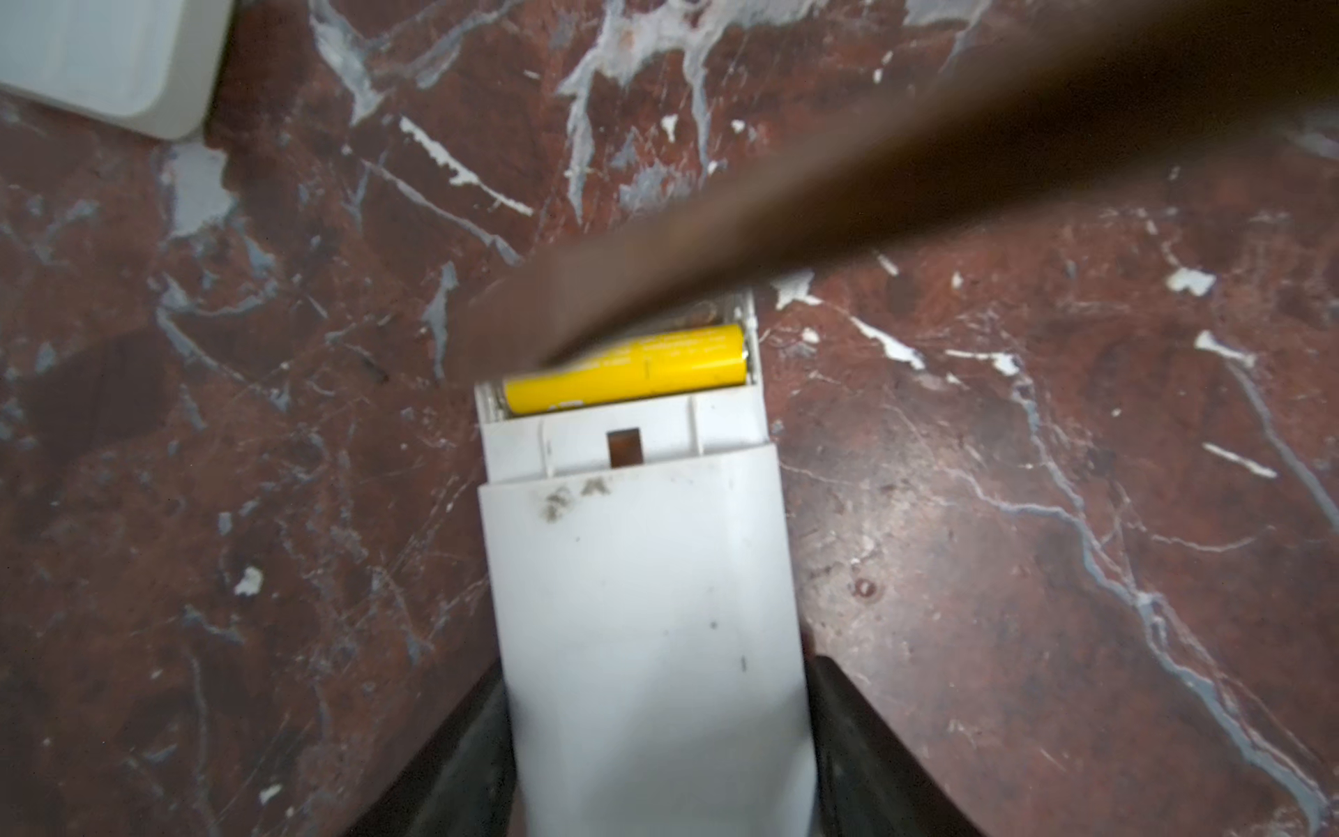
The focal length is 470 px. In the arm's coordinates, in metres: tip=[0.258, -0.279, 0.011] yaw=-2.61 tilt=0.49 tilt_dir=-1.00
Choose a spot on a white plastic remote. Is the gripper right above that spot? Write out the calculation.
White plastic remote: pixel (630, 552)
Where the gripper would land: (663, 688)
Error right in the image ≈ -0.005 m
Error up in the image ≈ 0.029 m
Image right, in the arm's axes = (cos(yaw), sin(yaw)) = (cos(-2.61), sin(-2.61)) = (-0.862, -0.507)
Image up, in the arm's axes = (-sin(yaw), cos(yaw)) = (0.507, -0.862)
Move = error right × image right + error up × image up = -0.005 × (-0.862, -0.507) + 0.029 × (0.507, -0.862) = (0.019, -0.022) m
Goal = tip + move = (0.258, -0.279) + (0.019, -0.022) = (0.277, -0.301) m
Length of the move = √(0.019² + (-0.022)²) = 0.029 m
Lined up (within 0.02 m)? 0.029 ≥ 0.02, so no
